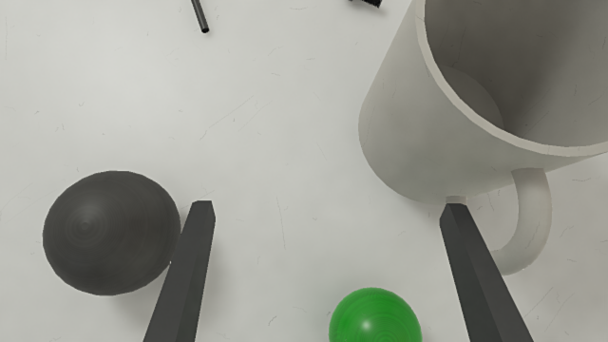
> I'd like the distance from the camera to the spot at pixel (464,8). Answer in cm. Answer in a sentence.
The spot at pixel (464,8) sits about 17.8 cm away.
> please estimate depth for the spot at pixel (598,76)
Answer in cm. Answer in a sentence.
That's 15.4 cm.
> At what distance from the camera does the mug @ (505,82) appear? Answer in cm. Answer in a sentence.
The camera is 21.0 cm from the mug @ (505,82).
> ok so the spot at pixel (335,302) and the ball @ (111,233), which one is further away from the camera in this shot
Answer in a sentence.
I'd go with the spot at pixel (335,302).
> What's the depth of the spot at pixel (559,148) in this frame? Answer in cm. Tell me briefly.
Maybe 11.5 cm.
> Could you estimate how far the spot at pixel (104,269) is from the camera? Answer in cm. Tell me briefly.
15.0 cm or so.
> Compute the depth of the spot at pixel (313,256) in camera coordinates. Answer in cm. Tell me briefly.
Looks like 20.4 cm.
